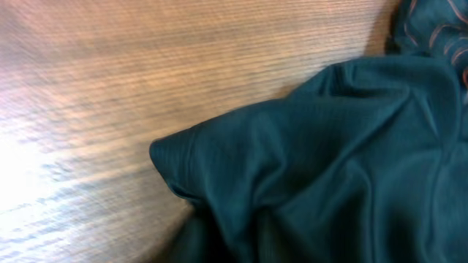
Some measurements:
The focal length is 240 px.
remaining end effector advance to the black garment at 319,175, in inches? ~0.9 inches
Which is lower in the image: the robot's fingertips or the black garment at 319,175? The robot's fingertips
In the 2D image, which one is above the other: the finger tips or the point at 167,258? The finger tips
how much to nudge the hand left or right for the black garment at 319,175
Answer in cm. Right: 4.2 centimeters
